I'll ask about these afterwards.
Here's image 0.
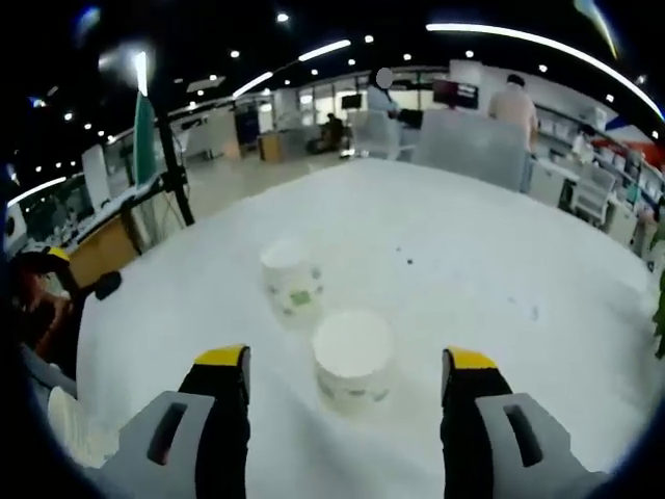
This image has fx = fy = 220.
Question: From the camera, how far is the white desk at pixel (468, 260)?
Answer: Approximately 0.30 m.

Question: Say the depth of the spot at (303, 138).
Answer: Approximately 4.48 m.

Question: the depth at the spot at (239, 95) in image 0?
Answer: Approximately 4.11 m.

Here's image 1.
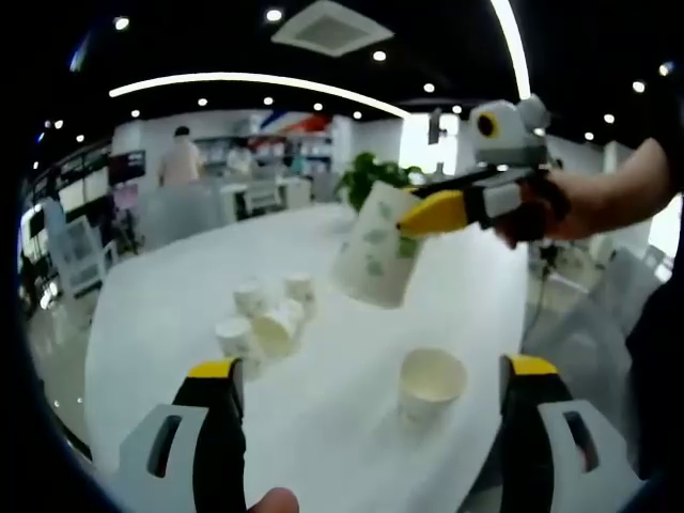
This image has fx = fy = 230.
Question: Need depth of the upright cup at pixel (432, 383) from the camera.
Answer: Approximately 0.20 m.

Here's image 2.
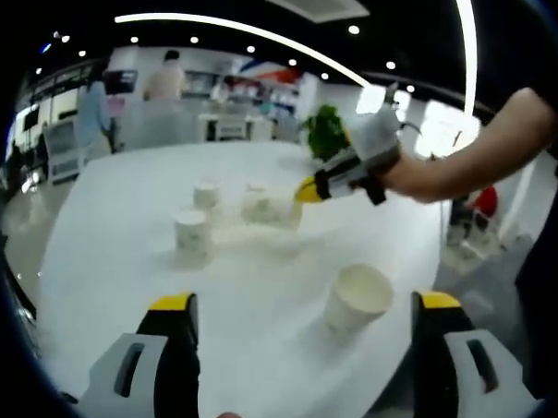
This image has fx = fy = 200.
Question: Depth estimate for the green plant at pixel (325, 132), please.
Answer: Approximately 0.75 m.

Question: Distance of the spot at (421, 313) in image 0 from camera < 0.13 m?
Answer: No.

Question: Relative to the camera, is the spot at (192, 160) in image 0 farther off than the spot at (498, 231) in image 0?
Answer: Yes.

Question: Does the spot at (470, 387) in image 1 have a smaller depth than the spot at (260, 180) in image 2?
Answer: Yes.

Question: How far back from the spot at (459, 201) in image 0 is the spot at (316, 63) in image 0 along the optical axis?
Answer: Approximately 3.39 m.

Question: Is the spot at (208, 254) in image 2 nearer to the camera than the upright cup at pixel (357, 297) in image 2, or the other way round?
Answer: The upright cup at pixel (357, 297) in image 2.

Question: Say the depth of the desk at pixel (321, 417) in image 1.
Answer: Approximately 0.23 m.

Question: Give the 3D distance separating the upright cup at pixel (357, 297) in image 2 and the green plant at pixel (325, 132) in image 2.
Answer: Approximately 0.71 m.

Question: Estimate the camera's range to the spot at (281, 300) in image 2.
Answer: Approximately 0.26 m.

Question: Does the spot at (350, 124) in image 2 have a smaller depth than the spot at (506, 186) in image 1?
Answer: No.

